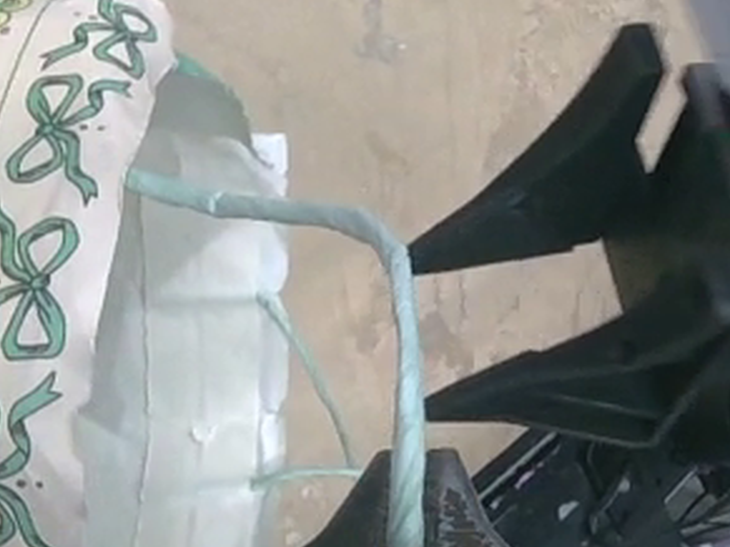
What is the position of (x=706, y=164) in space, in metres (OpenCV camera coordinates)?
(0.099, -0.032, 0.274)

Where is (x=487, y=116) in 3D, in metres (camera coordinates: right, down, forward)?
(0.078, -0.098, 0.614)

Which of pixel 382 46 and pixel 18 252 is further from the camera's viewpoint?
pixel 382 46

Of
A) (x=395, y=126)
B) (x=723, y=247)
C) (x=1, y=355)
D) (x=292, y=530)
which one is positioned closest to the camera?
(x=1, y=355)

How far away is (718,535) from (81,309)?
0.625 meters

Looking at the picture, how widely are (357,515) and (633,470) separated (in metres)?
0.558

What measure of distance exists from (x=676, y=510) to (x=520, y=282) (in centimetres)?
20.2

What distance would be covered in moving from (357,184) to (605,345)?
283 millimetres

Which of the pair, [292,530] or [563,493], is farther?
[563,493]

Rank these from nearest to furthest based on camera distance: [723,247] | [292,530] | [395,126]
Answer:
1. [723,247]
2. [292,530]
3. [395,126]

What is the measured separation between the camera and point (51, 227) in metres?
0.155

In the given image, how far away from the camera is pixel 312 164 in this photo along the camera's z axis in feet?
1.752

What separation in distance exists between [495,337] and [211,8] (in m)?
0.248

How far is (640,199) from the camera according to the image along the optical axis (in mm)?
323

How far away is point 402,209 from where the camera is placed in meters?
0.566

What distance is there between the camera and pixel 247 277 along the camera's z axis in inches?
13.40

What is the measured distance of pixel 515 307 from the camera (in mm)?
605

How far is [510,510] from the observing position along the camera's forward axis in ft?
1.898

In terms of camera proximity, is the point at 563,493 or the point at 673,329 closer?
the point at 673,329

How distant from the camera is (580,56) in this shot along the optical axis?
672 mm

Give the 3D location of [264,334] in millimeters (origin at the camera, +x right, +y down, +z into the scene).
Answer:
(-35, 22, 350)

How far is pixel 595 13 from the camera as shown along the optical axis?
68.9 centimetres

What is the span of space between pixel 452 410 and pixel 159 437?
3.86 inches
